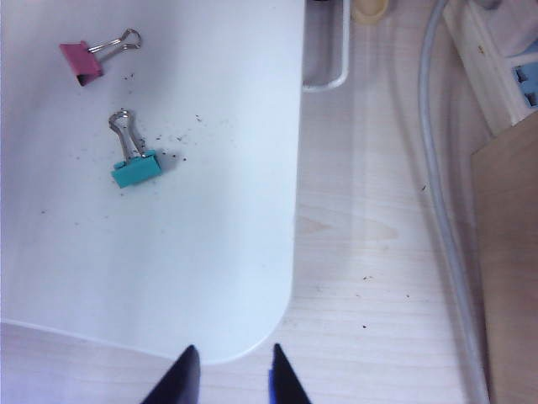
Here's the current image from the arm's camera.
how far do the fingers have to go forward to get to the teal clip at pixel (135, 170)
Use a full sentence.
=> The along-axis distance from the fingertips to the teal clip at pixel (135, 170) works out to 5.3 inches.
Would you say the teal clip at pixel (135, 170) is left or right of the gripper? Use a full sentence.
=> The side of the gripper that the teal clip at pixel (135, 170) is on is the left.
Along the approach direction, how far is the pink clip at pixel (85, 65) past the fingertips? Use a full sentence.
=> The approach-axis offset between the TCP and the pink clip at pixel (85, 65) is 7.3 inches.
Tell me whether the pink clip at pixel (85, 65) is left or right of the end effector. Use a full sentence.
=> In this image, the pink clip at pixel (85, 65) sits on the gripper's left.
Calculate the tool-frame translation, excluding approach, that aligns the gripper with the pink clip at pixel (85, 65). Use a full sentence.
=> To line the gripper up with the pink clip at pixel (85, 65) in its own frame, it should move 4.5 inches left and 1.1 inches up.
